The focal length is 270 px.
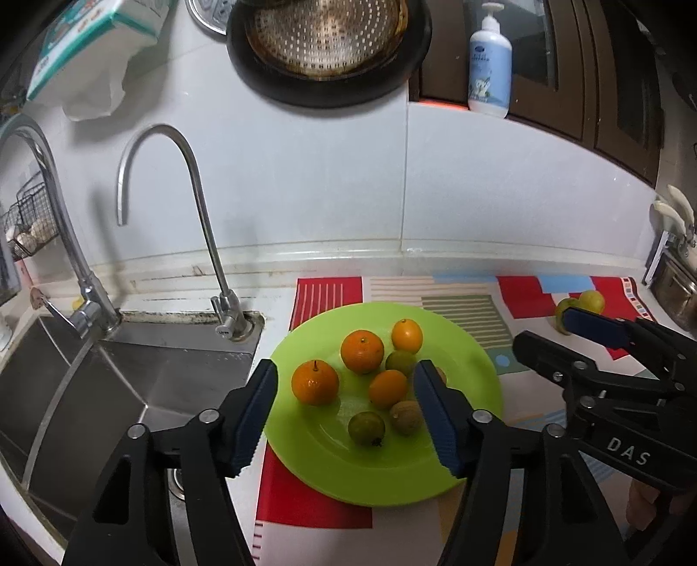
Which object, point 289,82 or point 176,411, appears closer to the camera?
point 289,82

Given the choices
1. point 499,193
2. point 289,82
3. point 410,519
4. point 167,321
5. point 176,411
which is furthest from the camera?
point 167,321

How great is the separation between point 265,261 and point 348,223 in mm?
128

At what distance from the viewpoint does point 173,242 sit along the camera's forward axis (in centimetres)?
35.3

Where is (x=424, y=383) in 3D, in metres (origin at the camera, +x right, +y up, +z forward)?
(0.033, -0.036, 0.103)

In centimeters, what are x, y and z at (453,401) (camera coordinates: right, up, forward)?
(3.9, -3.8, 8.6)

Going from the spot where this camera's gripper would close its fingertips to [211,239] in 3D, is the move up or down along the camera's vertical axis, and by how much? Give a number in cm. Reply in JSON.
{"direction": "up", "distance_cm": 9.4}

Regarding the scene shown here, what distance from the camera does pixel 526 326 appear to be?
0.295 m

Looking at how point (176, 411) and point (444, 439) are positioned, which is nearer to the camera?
point (444, 439)

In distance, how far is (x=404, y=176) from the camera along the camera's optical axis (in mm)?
305

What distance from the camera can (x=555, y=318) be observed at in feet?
0.933

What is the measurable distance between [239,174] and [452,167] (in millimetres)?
272

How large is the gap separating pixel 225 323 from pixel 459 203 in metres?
0.334

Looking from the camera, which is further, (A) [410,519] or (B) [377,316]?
(B) [377,316]

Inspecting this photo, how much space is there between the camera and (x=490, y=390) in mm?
209

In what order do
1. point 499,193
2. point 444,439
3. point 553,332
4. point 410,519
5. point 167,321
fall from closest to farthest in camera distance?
point 444,439
point 410,519
point 553,332
point 499,193
point 167,321

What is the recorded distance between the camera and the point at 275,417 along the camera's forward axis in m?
0.200

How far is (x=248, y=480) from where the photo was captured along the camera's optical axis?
0.160m

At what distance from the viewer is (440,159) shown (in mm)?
288

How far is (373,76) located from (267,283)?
304 millimetres

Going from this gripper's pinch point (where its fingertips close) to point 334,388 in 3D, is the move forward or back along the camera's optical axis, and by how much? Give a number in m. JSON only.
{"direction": "forward", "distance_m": 0.086}

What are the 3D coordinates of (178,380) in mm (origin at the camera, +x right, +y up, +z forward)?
(-204, -104, 270)

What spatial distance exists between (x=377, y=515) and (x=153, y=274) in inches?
18.17

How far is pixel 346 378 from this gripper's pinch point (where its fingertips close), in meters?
0.124

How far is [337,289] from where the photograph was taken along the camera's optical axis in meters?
0.350

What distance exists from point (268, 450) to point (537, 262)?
1.485 ft

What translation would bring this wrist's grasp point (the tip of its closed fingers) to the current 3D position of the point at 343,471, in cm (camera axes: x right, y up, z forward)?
(-0.1, -9.4, 3.6)
